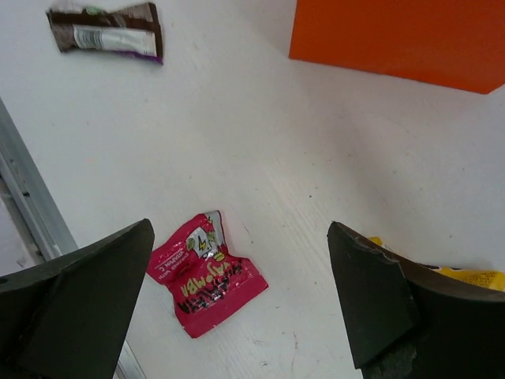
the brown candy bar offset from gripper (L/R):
Left: 0.140 m
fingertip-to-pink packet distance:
0.156 m
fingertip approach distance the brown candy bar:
0.234 m
